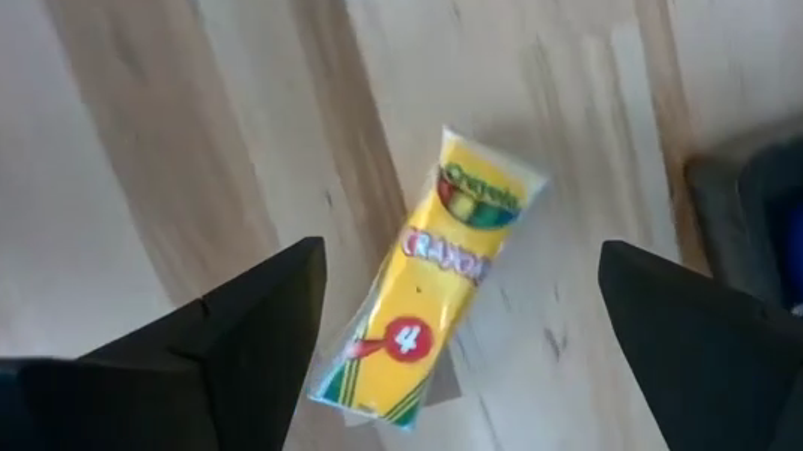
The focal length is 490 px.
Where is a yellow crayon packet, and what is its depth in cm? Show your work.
Position in the image: (424, 279)
Edges: (358, 413), (497, 150)
Apparent span = sqrt((497 - 358)^2 + (413 - 150)^2) = 297 px
Real span ≈ 9.4 cm
Distance = focal length * real span / apparent span = 490 * 9.4 / 297 = 15.5 cm
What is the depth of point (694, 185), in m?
0.155
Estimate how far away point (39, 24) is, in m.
0.147
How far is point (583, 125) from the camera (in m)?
0.161
